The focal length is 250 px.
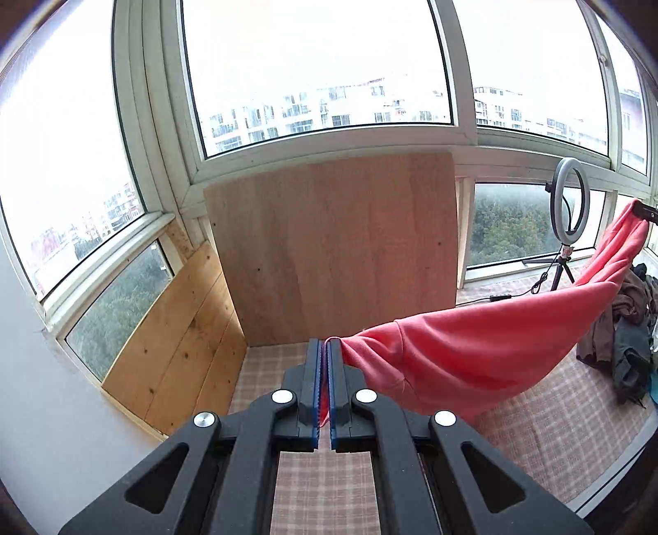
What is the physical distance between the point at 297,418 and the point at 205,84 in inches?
24.97

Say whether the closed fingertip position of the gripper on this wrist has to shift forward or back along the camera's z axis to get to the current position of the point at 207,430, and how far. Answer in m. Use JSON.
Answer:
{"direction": "back", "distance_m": 0.072}

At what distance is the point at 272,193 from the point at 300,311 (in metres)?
0.277

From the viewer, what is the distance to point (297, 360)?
1.910 feet

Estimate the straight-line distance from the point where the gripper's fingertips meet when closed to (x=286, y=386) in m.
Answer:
0.048

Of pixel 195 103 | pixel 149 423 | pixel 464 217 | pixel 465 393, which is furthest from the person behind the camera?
pixel 464 217

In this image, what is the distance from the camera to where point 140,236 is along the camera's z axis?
0.405m

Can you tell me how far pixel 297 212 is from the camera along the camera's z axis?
0.508m

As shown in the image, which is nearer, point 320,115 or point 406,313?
point 320,115

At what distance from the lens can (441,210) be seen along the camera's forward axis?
0.504 m

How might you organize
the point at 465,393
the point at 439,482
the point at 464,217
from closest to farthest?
the point at 439,482, the point at 465,393, the point at 464,217

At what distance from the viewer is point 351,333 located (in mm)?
619

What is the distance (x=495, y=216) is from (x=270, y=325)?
2.402 ft

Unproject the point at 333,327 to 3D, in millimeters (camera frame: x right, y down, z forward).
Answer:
(19, 117, 612)

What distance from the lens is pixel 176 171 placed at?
473 mm

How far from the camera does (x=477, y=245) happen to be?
2.270ft

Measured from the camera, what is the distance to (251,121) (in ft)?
1.504

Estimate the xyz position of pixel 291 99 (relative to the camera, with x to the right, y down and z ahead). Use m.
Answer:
(-0.073, -0.383, 0.437)

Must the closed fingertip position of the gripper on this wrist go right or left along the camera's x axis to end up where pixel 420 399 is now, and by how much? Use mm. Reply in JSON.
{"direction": "right", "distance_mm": 55}

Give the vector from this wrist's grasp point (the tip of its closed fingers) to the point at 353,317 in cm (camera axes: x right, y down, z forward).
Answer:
(6.6, 5.7, 47.1)

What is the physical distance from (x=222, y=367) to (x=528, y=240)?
1029 millimetres

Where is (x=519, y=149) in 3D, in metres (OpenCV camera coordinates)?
(0.512, -0.344, 0.456)

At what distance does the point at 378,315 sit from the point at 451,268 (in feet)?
0.692

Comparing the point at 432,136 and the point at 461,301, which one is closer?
the point at 432,136

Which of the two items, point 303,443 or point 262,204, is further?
point 262,204

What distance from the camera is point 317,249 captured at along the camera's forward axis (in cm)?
53.8

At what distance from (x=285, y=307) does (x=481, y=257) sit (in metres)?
0.633
